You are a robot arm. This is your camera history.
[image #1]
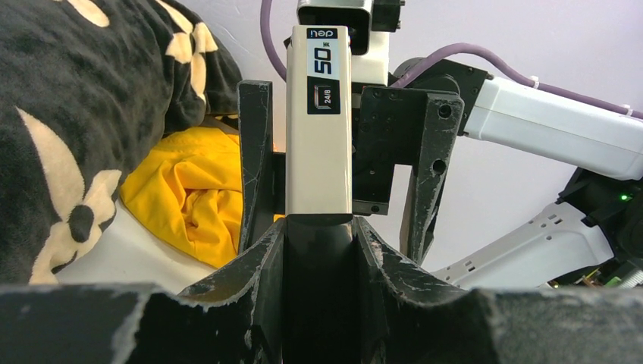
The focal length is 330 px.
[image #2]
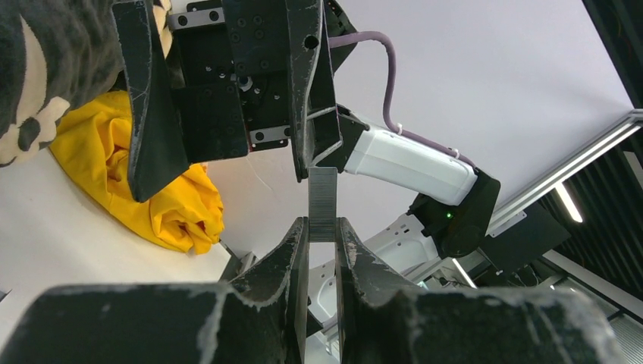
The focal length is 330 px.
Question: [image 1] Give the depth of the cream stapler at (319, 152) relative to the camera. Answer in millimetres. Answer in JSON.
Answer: {"result_mm": 127}

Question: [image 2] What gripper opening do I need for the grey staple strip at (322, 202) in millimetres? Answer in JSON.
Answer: {"result_mm": 12}

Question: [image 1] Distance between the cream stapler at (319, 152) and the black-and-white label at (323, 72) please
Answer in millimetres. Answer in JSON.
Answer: {"result_mm": 34}

